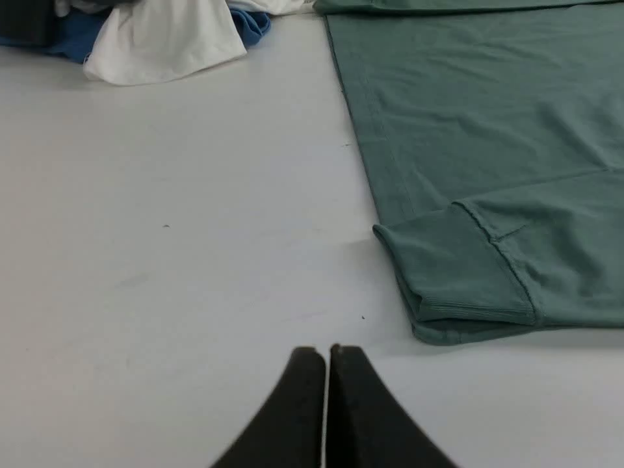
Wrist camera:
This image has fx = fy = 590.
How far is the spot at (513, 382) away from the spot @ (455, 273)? 6.5 cm.
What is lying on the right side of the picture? A dark green garment
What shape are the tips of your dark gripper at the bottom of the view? They taper upwards to narrow, blunt points.
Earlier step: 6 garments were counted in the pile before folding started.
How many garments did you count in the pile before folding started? I counted 6 garments in the pile.
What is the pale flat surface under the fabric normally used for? Putting things on to work
